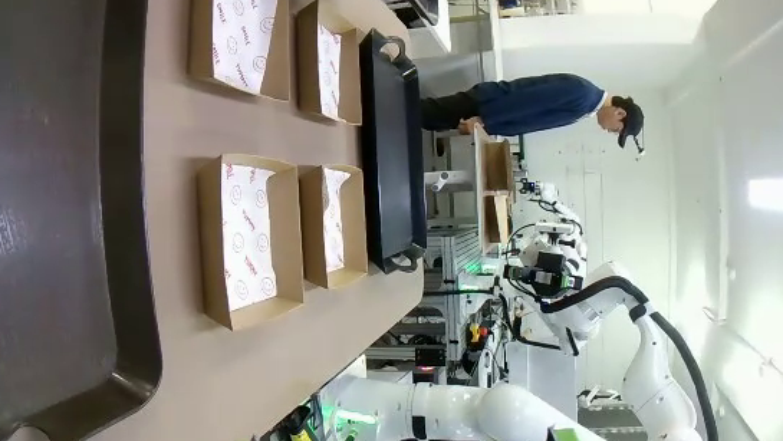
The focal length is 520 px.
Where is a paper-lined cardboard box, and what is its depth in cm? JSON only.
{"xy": [313, 190], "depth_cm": 58.2}
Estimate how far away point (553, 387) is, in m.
2.646
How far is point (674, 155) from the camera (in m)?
4.137
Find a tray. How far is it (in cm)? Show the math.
Location: (392, 144)
Endpoints: (386, 38), (398, 269)
Apparent size = sqrt((398 - 386)^2 + (269 - 38)^2) = 231 px
Real size ≈ 40.5 cm
Distance = focal length * real size / apparent size = 520 * 40.5 / 231 = 91.2 cm
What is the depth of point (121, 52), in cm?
28.9
